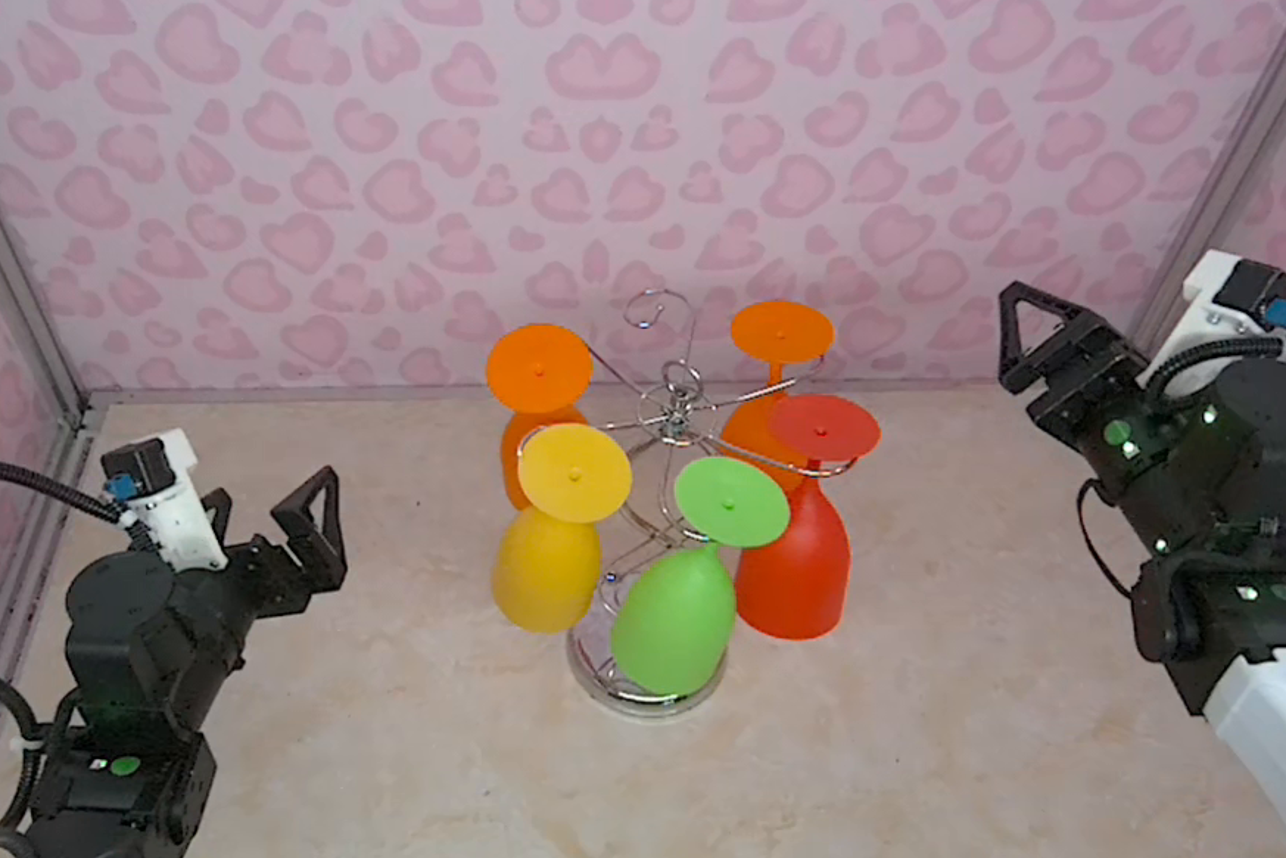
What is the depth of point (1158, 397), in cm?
62.6
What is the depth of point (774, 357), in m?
0.82
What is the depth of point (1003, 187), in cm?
107.3
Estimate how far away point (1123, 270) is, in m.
1.15
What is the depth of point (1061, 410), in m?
0.66
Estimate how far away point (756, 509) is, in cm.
70.0
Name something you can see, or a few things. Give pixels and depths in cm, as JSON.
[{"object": "red plastic wine glass", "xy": [803, 580], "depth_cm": 81.5}, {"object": "green plastic wine glass", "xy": [729, 507], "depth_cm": 70.1}, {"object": "yellow plastic wine glass", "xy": [551, 544], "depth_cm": 79.7}]
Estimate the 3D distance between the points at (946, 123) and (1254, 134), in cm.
27.3
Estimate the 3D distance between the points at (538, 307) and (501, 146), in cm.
19.0
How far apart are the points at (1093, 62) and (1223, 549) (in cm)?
59.0
